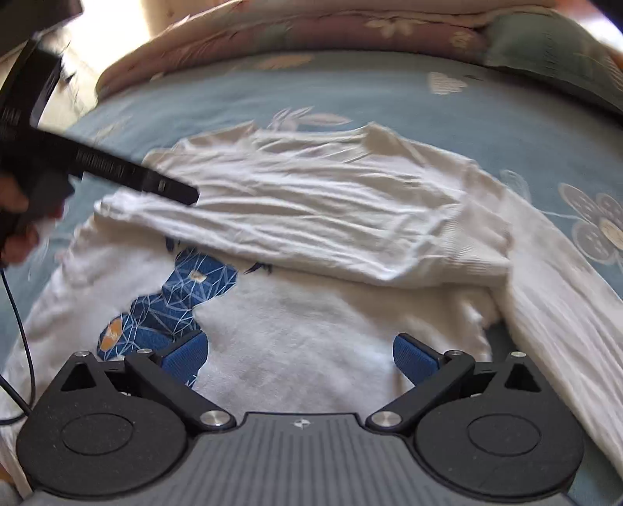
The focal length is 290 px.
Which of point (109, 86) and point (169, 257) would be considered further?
point (109, 86)

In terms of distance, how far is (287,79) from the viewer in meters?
0.570

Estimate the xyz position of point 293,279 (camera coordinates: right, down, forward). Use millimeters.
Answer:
(-6, 8, 208)

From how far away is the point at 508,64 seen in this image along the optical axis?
37.7cm

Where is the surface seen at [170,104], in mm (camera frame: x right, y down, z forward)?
(-342, -427, 615)

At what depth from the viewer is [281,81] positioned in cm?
56.2

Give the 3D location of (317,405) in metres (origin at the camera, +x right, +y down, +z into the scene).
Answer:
(0.009, 0.079, 0.153)

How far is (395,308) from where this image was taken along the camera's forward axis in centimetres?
18.0

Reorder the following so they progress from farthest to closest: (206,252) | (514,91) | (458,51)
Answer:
(458,51) → (514,91) → (206,252)

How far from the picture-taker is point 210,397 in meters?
0.163

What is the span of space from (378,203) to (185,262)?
173 millimetres

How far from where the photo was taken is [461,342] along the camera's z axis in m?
0.160

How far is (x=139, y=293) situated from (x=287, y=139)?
254mm

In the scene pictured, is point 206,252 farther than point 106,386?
Yes

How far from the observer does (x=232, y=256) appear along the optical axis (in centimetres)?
23.2

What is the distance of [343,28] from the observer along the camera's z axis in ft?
1.903

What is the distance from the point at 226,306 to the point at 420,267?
13.7 centimetres

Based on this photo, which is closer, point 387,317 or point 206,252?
point 387,317

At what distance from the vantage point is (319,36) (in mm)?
612

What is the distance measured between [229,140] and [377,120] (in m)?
0.213

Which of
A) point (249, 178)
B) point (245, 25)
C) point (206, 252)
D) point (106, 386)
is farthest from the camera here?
point (245, 25)

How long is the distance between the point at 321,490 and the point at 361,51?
0.864 metres

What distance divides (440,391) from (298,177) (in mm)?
257
